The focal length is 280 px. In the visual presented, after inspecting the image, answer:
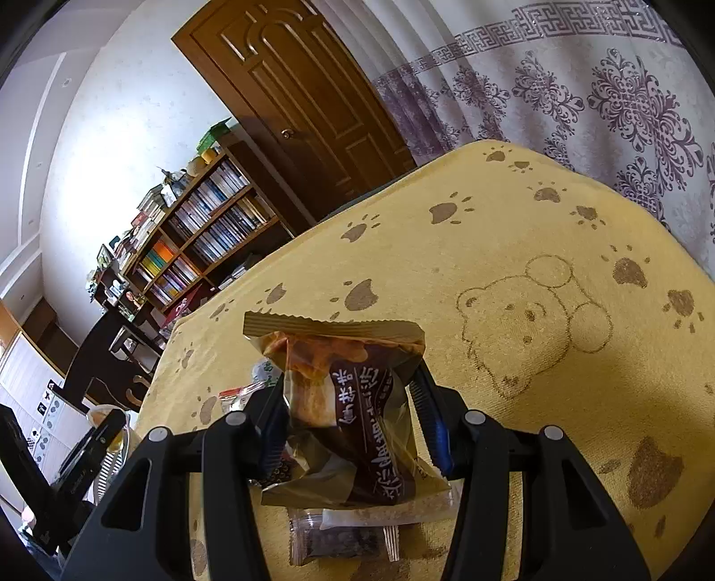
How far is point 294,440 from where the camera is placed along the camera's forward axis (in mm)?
85

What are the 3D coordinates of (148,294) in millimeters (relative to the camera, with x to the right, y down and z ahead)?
(-1925, 2, 2027)

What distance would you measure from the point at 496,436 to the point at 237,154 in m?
1.705

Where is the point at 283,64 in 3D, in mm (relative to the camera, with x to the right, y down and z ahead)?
(-412, -1318, 1122)

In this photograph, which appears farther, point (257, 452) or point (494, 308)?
point (494, 308)

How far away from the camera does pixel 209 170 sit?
1.339 m

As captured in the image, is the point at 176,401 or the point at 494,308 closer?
the point at 494,308

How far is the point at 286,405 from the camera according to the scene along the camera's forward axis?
3.50 inches

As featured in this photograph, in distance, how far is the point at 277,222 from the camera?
170.0cm

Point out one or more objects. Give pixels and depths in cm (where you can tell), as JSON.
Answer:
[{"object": "clear wrapper", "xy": [340, 541]}, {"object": "brown pastry packet", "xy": [349, 402], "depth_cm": 8.4}]

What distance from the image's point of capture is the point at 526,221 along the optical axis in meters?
0.220

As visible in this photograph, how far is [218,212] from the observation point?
1530mm

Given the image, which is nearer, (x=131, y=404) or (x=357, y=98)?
(x=131, y=404)

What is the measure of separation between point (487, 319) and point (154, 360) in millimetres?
3907

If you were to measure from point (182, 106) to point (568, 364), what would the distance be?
2104 mm

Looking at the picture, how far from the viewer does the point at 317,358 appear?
9.3cm

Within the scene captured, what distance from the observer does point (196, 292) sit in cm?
176.0

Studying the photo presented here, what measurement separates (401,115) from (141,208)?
1.775m
